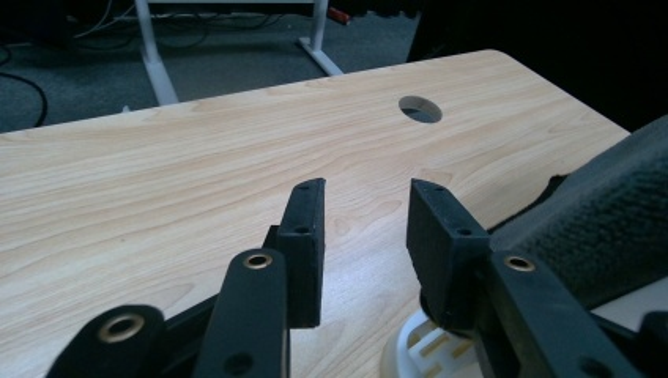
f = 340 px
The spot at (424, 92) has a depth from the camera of 15.8 inches.
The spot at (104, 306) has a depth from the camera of 7.3 inches.
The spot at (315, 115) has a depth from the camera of 13.1 inches.
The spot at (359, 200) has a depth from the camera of 10.6 inches.
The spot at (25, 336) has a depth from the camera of 6.7 inches.
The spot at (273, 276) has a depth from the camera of 2.5 inches.
